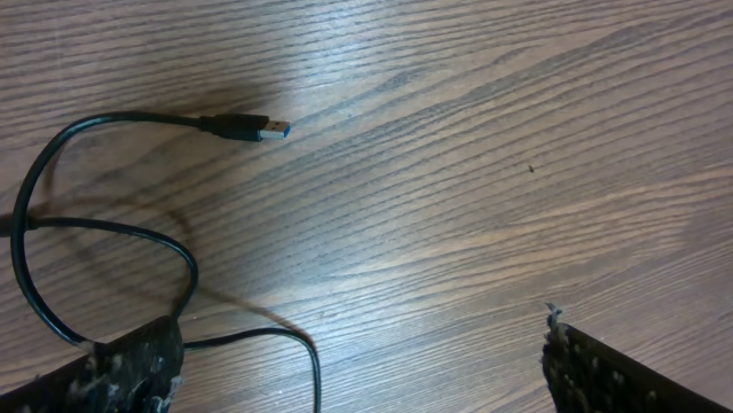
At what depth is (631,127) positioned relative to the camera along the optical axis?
277 mm

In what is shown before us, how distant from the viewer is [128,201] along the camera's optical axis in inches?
8.31

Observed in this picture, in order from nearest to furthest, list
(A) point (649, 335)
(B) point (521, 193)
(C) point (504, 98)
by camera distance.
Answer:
(C) point (504, 98) < (B) point (521, 193) < (A) point (649, 335)

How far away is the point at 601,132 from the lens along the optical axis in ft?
0.89

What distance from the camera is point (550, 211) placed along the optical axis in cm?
28.3

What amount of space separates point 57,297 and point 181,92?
0.14 metres

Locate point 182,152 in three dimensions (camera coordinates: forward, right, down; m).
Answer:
(0.210, -0.106, -0.031)

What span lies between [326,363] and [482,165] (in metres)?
0.18

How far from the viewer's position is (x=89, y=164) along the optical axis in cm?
20.1

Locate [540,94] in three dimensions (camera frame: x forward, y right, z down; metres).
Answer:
(0.251, 0.116, -0.076)

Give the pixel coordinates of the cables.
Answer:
(233, 126)

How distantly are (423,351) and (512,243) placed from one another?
0.11m

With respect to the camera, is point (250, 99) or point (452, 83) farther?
point (452, 83)

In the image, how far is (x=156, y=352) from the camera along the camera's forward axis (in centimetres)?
8.4

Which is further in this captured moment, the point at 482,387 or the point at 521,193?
the point at 482,387

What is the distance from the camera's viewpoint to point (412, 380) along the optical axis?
30.3 centimetres

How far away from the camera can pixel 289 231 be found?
9.42 inches

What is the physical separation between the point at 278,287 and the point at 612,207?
265mm

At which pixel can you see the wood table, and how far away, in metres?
(517, 172), 0.265 metres
